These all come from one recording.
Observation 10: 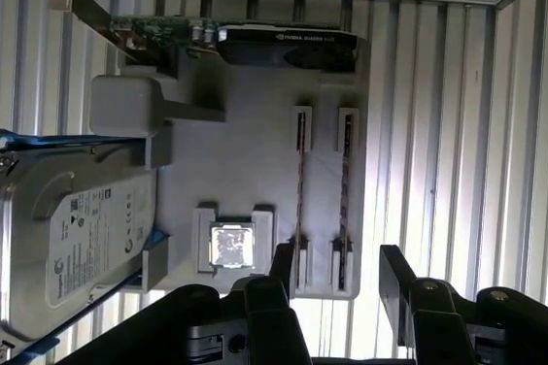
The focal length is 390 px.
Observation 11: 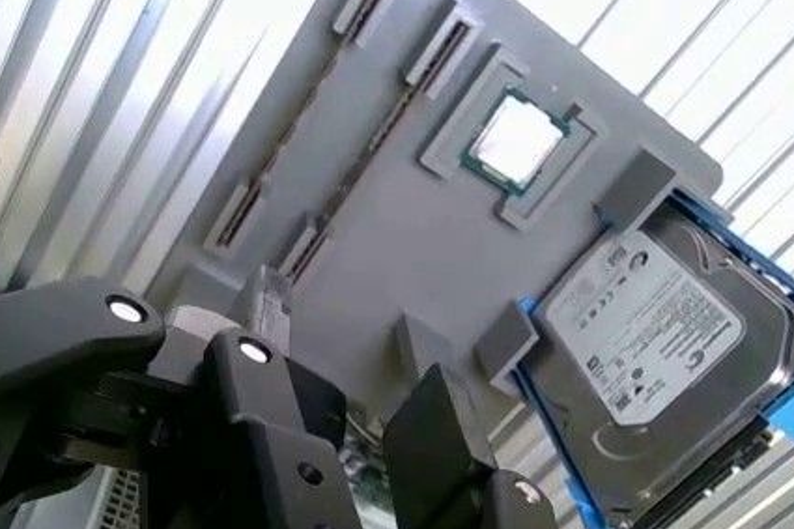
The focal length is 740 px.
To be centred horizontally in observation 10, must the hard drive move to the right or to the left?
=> right
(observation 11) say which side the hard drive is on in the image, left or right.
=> right
